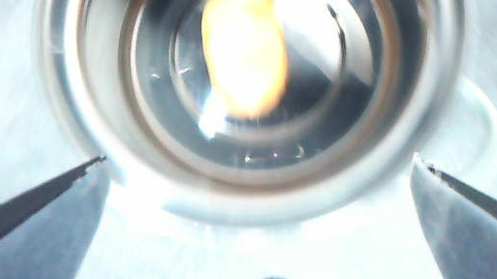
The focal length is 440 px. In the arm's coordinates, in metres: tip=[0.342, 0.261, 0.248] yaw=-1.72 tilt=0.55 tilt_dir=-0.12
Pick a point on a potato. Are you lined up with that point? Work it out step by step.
Potato: at (244, 49)
Going straight down, the gripper lands at: (272, 166)
Offset right in the image: about -0.016 m
Offset up in the image: about 0.068 m
Image right, in the arm's axes = (cos(yaw), sin(yaw)) = (cos(-1.72), sin(-1.72)) = (-0.149, -0.989)
Image up, in the arm's axes = (-sin(yaw), cos(yaw)) = (0.989, -0.149)
Move = offset right * image right + offset up * image up = -0.016 * (-0.149, -0.989) + 0.068 * (0.989, -0.149) = (0.070, 0.006) m
Goal = tip + move = (0.342, 0.261) + (0.070, 0.006) = (0.412, 0.267) m
Length of the move = sqrt(0.070^2 + 0.006^2) = 0.070 m
Lined up (within 0.02 m)? 0.070 >= 0.02, so no
